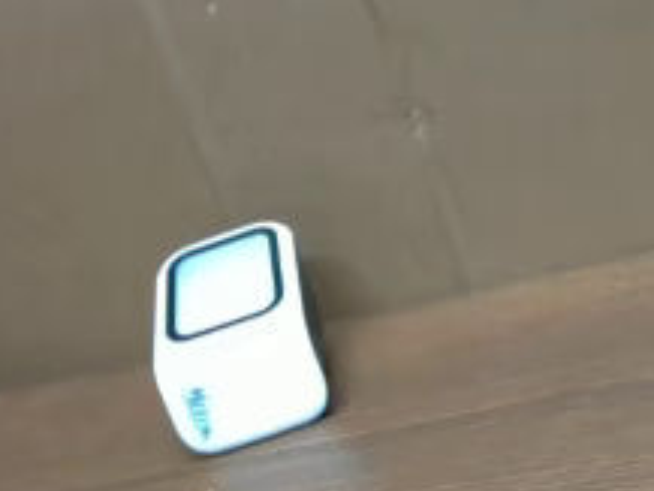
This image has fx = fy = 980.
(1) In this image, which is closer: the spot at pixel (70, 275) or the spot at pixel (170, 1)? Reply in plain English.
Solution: The spot at pixel (170, 1) is the nearer one.
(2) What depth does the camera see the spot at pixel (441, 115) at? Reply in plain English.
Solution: Approximately 61.4 centimetres.
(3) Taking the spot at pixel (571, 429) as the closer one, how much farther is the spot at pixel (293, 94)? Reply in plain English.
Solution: Approximately 17.9 centimetres.
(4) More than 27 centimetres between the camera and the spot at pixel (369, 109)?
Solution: yes
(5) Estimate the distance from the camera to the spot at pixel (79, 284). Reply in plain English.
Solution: About 75.3 centimetres.
